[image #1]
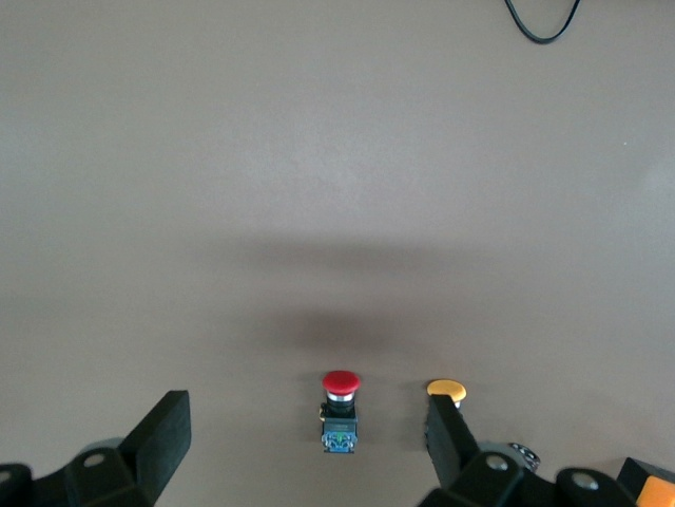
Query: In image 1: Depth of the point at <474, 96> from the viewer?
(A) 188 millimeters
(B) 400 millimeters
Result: B
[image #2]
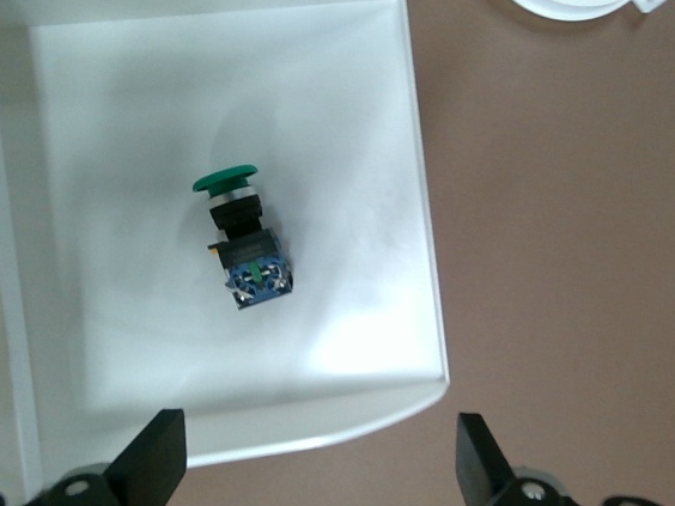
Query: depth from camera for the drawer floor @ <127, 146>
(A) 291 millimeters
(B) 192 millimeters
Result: A
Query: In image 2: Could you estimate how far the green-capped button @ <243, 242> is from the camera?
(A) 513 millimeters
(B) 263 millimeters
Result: B
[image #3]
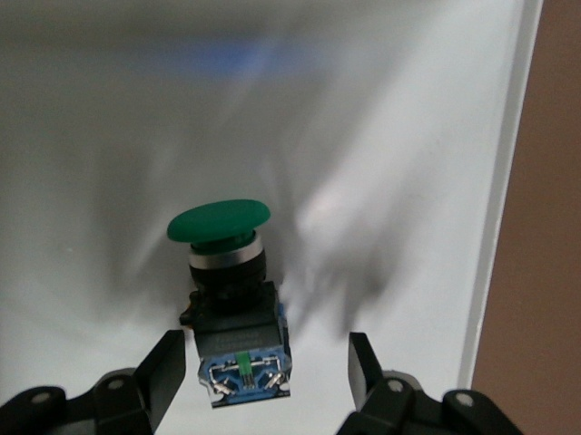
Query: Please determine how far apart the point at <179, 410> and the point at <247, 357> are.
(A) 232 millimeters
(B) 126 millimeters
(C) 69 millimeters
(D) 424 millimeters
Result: C
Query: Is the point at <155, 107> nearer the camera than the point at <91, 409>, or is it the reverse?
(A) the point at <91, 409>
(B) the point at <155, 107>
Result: A
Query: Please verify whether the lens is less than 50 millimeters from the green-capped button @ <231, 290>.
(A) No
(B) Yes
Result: A
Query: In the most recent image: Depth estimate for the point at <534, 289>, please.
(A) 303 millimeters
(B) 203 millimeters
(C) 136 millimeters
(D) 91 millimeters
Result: B
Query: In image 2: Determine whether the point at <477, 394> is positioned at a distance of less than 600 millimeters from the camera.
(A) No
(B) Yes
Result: B
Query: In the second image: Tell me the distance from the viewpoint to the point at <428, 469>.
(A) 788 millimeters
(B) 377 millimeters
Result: B
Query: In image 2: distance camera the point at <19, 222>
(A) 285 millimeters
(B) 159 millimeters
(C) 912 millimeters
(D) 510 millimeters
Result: A
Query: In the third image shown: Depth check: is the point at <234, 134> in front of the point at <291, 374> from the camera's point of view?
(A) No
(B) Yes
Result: B
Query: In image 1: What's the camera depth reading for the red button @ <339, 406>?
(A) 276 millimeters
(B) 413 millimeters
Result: B
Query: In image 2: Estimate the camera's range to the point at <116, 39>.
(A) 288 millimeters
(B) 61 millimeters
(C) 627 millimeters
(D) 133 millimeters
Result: A
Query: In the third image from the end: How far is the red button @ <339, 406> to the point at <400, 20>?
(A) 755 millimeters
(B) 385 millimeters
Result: B
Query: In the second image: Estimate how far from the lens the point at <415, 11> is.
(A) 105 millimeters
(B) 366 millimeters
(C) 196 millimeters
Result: B
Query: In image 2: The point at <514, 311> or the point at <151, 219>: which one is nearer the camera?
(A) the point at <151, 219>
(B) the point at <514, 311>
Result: A
